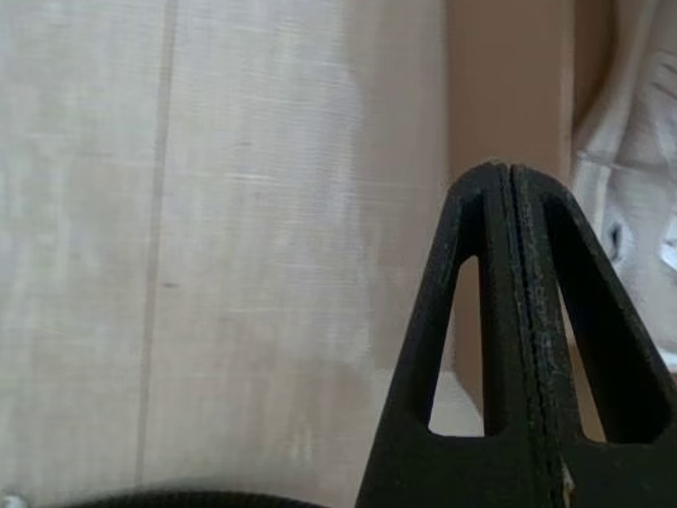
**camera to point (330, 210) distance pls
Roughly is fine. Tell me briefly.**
455 mm, roughly.

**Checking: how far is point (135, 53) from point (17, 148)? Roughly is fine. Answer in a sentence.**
The distance is about 71 mm.

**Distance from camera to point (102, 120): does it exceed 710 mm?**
No

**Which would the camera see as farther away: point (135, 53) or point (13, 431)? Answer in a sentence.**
That would be point (13, 431).

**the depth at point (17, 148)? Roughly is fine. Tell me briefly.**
About 401 mm from the camera.

